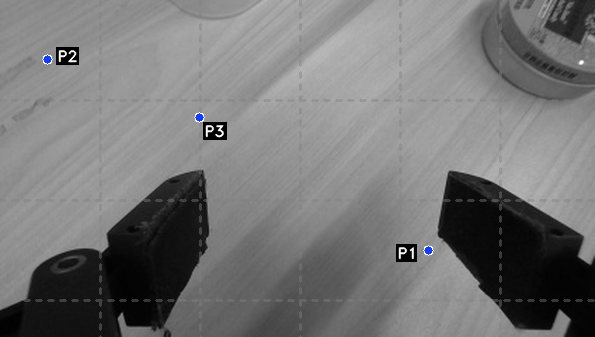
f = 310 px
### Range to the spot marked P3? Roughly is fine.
0.15 m.

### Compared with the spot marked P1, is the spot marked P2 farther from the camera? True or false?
True.

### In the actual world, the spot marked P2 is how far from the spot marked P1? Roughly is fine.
0.21 m.

